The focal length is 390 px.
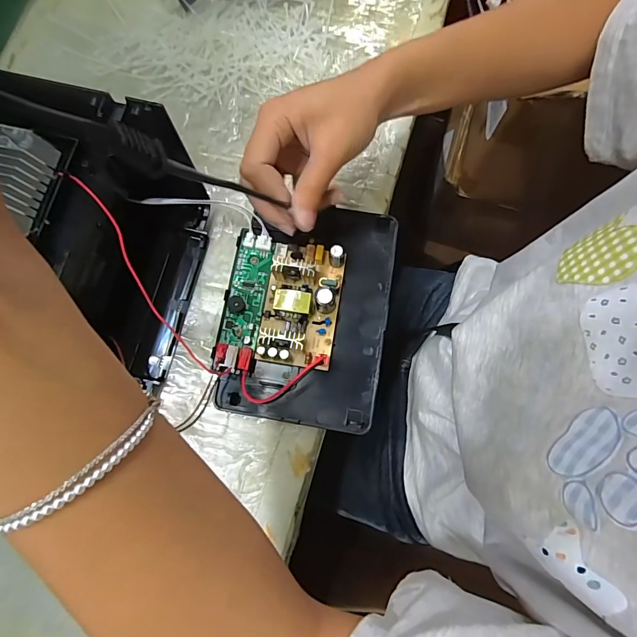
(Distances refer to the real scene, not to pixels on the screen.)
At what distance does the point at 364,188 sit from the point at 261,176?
144mm

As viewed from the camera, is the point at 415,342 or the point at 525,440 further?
the point at 415,342

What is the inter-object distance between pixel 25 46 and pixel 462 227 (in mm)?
742

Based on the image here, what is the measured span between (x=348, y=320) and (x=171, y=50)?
326mm

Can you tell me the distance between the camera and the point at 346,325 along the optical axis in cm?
32.8

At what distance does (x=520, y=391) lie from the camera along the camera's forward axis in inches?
10.65

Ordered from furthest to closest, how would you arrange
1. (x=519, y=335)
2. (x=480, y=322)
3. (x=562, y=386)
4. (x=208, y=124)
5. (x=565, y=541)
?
(x=208, y=124)
(x=480, y=322)
(x=519, y=335)
(x=562, y=386)
(x=565, y=541)

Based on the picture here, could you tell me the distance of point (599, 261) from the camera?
241 millimetres

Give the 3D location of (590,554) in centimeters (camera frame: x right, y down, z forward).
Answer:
(12.8, 11.1, 18.6)

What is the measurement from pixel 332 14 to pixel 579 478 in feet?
1.524

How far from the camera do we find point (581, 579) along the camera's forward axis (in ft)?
0.606

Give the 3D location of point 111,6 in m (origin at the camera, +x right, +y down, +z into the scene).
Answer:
(-0.216, -0.325, 0.411)

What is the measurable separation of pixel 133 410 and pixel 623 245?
0.890 ft

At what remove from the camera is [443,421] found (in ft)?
1.311

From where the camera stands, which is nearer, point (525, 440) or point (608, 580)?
point (608, 580)

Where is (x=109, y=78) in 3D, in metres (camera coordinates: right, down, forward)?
(-0.208, -0.239, 0.392)

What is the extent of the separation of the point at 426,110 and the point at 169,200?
21.9cm

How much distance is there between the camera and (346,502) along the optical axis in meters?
0.517

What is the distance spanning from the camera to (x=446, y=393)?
0.404m

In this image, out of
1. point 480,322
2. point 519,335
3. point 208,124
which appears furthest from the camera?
point 208,124

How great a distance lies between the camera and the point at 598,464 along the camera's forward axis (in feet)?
0.623

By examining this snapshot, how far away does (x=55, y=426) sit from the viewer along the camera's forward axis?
0.391ft

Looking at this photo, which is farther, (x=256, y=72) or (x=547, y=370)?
(x=256, y=72)
